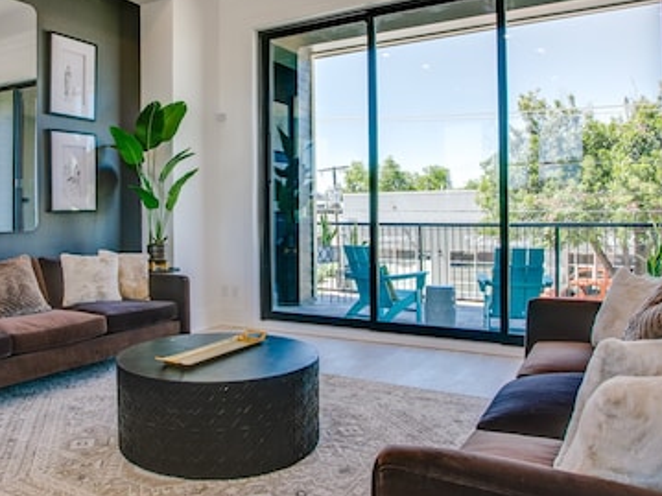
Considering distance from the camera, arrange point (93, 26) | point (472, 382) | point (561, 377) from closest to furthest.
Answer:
point (561, 377), point (472, 382), point (93, 26)

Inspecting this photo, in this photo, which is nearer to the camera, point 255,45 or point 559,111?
point 559,111

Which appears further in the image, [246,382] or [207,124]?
[207,124]

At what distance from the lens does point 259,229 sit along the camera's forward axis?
5942 millimetres

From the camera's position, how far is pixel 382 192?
5598 mm

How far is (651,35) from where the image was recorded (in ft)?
14.7

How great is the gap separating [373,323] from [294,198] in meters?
1.44

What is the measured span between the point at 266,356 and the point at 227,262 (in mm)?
3145

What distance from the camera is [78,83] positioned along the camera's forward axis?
5144 mm

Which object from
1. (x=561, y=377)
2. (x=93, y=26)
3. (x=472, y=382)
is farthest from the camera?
(x=93, y=26)

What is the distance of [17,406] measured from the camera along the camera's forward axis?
11.5ft

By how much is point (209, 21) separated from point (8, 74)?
2108 millimetres

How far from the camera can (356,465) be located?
110 inches

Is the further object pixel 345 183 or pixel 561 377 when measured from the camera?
pixel 345 183

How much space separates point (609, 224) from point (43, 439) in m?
4.07

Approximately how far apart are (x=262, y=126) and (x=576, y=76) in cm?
274

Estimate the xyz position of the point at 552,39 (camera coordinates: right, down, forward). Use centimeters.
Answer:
(168, -160, 486)

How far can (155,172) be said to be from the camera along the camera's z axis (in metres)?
5.67

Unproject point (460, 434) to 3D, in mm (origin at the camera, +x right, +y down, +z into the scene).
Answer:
(631, 926, 3226)

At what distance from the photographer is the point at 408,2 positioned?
17.1 ft

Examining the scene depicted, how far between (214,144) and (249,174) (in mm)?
500

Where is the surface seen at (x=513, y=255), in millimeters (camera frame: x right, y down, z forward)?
(1423, 50, 5075)

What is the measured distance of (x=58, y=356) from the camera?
12.5 ft
